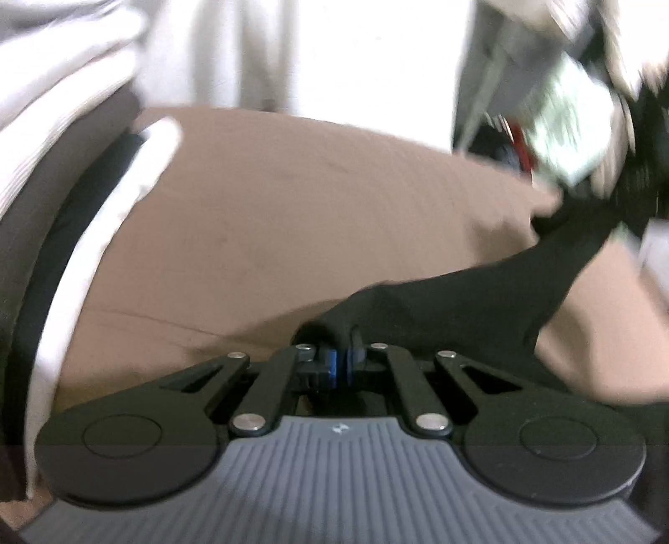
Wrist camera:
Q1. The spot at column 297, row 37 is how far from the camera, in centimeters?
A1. 51.7 cm

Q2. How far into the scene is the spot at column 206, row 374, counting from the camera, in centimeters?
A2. 8.2 cm

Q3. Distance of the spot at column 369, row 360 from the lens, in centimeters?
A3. 11.0 cm

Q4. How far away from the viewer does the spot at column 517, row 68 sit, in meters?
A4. 0.650 m

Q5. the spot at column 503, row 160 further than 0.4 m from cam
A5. yes

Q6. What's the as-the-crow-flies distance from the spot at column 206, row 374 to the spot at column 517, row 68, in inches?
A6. 39.1 in

